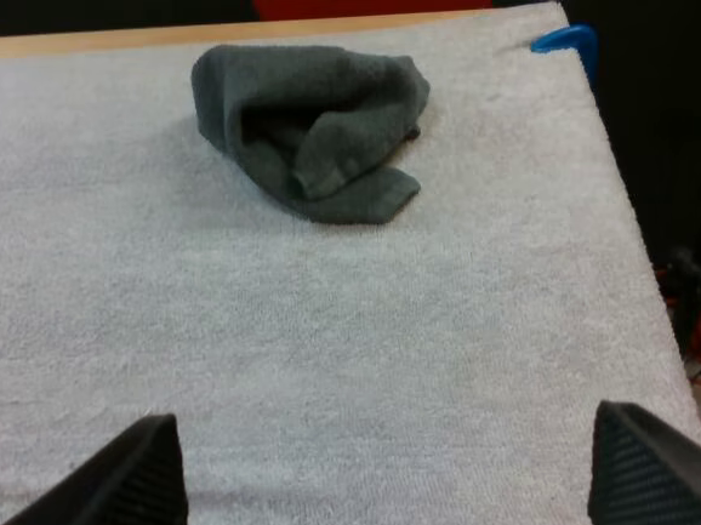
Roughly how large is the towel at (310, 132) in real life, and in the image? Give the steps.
Actual size ≈ 15.1 cm
Edges: (199, 121), (400, 142)
Size in pixels = √((400 - 199)² + (142 - 121)²) = 202 px
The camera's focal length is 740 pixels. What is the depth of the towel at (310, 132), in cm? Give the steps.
Distance = focal length · actual size / size in pixels = 740 · 15.1 / 202 = 55.3 cm
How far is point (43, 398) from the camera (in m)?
0.41
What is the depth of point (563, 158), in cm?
51.9
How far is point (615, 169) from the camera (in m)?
0.51
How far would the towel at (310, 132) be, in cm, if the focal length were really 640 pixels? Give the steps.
Distance = focal length · actual size / size in pixels = 640 · 15.1 / 202 = 47.8 cm
